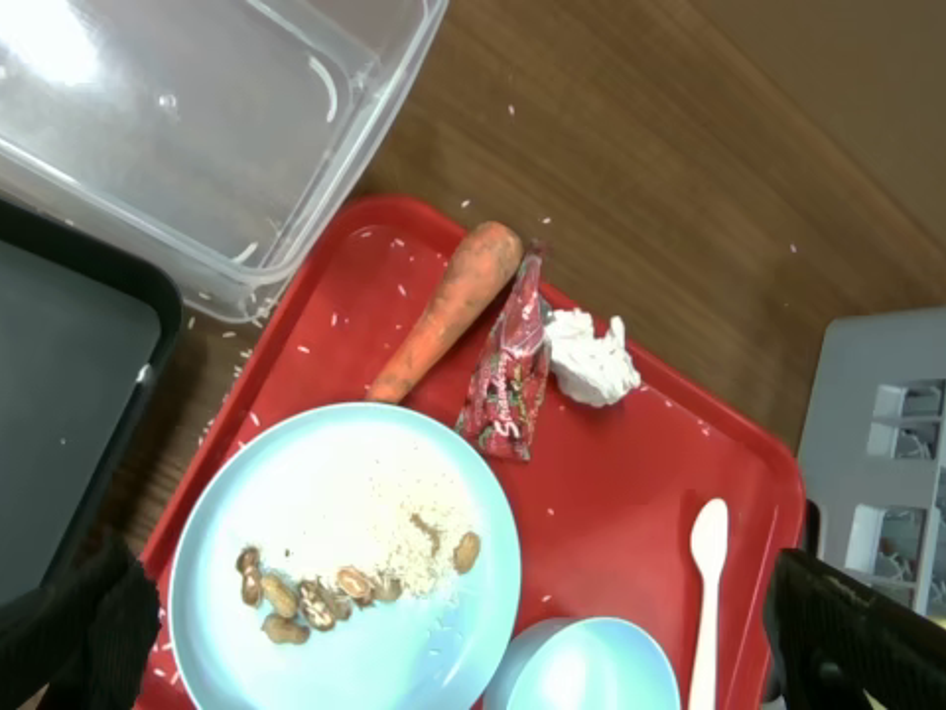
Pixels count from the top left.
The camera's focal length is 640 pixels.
Centering the claw on the pale blue plate @ (408, 657) means moving it 0.028 metres to the left and 0.229 metres down.
The gripper's remaining advance to be level with the pale blue plate @ (408, 657) is 0.170 metres.
